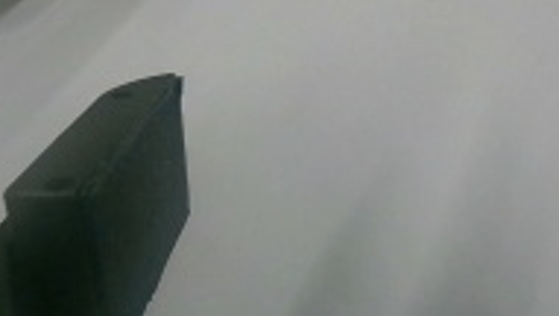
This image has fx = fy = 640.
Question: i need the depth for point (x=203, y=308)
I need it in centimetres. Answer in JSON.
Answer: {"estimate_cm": 13.7}

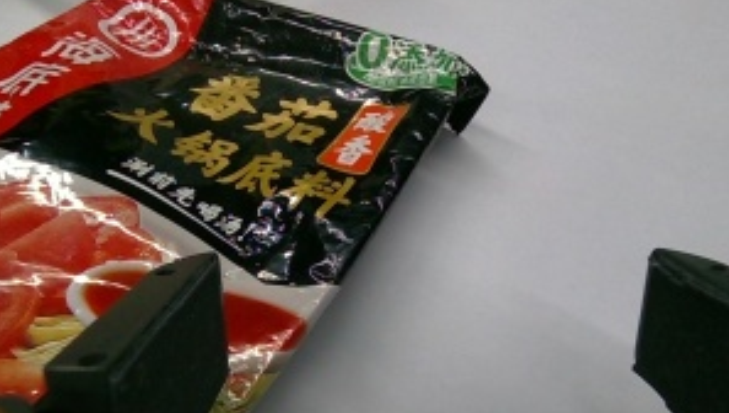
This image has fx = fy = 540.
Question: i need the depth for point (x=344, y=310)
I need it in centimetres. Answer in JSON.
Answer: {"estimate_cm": 14.9}

